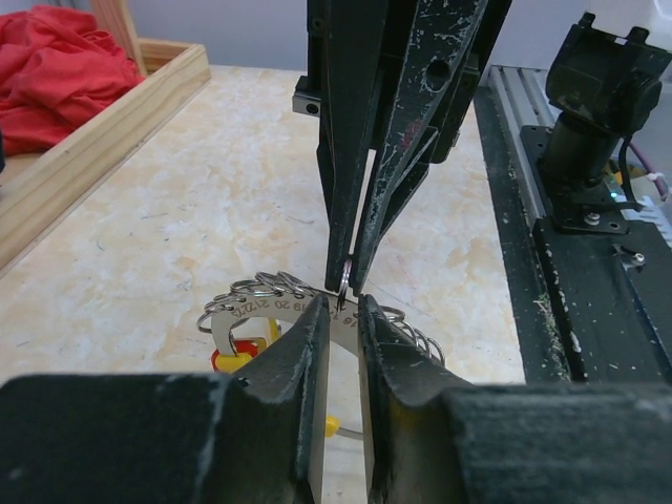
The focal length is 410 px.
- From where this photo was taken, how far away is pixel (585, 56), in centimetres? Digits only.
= 35
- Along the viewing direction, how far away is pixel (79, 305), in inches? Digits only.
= 13
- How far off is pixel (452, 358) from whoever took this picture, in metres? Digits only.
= 0.30
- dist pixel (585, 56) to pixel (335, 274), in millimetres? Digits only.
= 341
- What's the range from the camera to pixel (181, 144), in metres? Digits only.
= 0.49
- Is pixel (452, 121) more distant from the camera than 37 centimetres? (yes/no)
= No.
